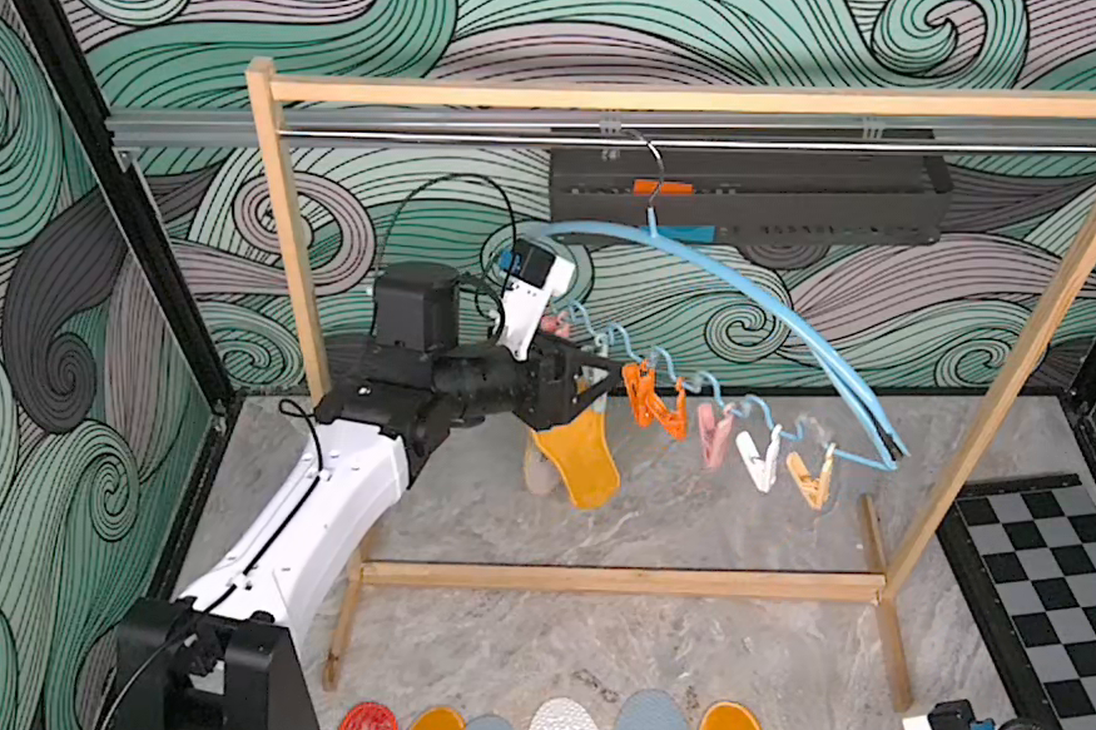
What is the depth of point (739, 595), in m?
1.029
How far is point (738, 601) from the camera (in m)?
1.031
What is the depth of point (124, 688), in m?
0.493
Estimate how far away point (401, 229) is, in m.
1.086
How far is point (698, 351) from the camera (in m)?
1.231
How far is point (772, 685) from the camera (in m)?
0.970
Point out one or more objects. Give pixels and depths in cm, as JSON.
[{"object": "beige insole", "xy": [541, 473], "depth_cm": 99.5}, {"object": "wooden clothes rack", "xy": [888, 592], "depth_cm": 100.4}]
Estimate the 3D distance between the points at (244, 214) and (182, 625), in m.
0.719
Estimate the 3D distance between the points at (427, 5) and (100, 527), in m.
0.652
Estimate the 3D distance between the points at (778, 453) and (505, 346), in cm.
24.2
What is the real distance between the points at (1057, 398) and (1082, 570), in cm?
32.6
